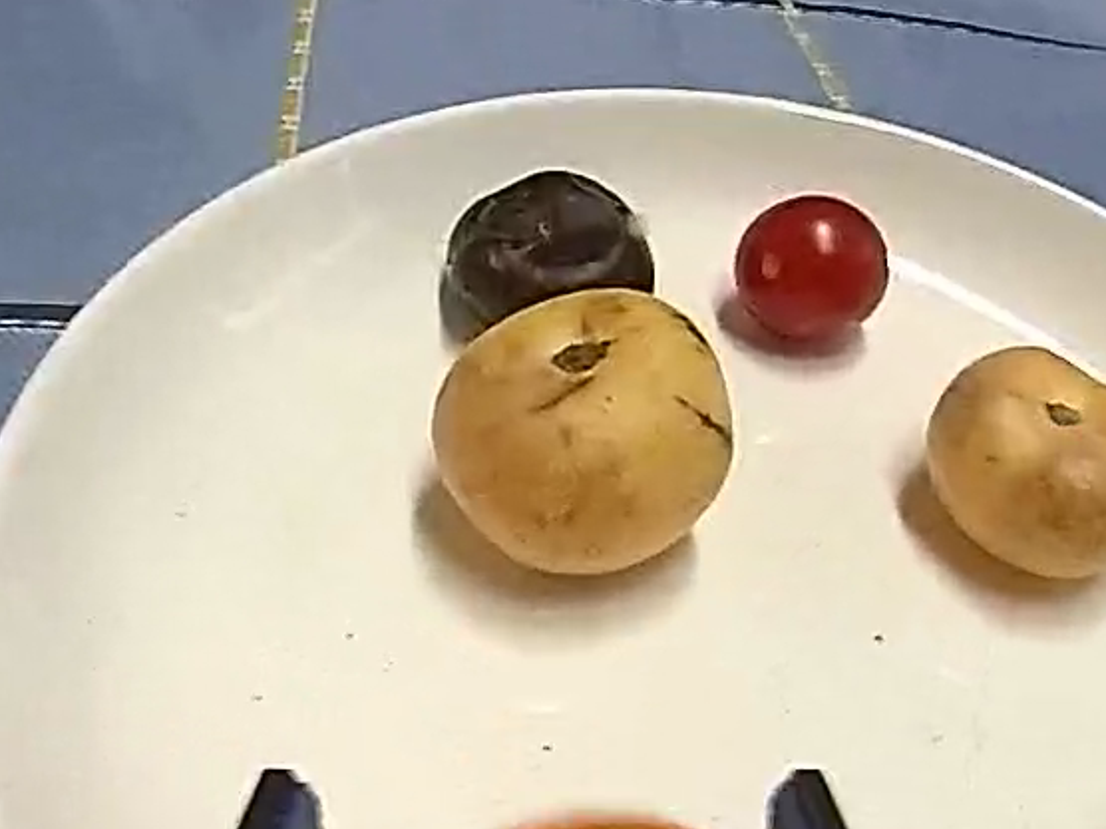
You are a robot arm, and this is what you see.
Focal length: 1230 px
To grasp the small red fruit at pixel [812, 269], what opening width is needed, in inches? Approx. 1.2 in.
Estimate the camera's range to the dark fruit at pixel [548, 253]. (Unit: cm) Approx. 22.8 cm.
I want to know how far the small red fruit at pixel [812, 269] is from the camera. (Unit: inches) Approx. 9.2 in.
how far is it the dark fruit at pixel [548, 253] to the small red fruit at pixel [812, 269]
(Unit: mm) Approx. 52 mm.
